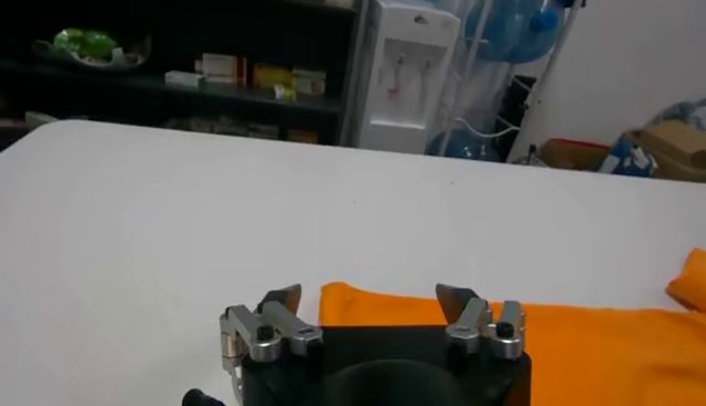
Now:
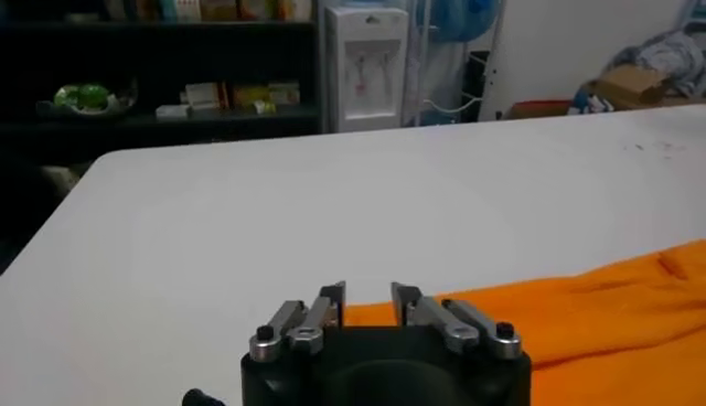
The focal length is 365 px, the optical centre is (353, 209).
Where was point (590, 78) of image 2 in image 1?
[634, 127]
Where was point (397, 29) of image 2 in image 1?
[446, 35]
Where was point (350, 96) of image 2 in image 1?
[380, 99]
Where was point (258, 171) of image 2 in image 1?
[257, 187]
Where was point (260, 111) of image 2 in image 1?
[279, 97]
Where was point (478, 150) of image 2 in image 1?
[557, 209]
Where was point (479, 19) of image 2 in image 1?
[536, 40]
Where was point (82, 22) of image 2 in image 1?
out of view
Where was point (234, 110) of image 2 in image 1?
[251, 90]
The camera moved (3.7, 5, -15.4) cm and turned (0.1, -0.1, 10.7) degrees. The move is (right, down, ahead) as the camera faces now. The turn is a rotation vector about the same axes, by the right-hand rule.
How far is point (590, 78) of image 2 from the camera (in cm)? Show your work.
Match in image 1: (634, 127)
Lens distortion: small
With the camera's turn undone = (634, 127) rotated by (-0.1, 0.1, -10.7) degrees = (615, 77)
Parallax in x = 615 - 590 = 25 px
Pixels from centre = 615 - 353 = 262 px
Depth = (focal length * move right - pixels from centre * move ahead) / parallax = (365 * 3.7 - 262 * (-15.4)) / 25 = (1350.5 - (-4034.8)) / 25 = 5385.3 / 25 = 215.4 cm
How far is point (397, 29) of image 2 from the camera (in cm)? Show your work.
Match in image 1: (446, 35)
Lens distortion: small
With the camera's turn undone = (446, 35) rotated by (-0.1, 0.1, -10.7) degrees = (413, 21)
Parallax in x = 413 - 397 = 16 px
Pixels from centre = 413 - 353 = 60 px
Depth = (focal length * move right - pixels from centre * move ahead) / parallax = (365 * 3.7 - 60 * (-15.4)) / 16 = (1350.5 - (-924)) / 16 = 2274.5 / 16 = 142.2 cm
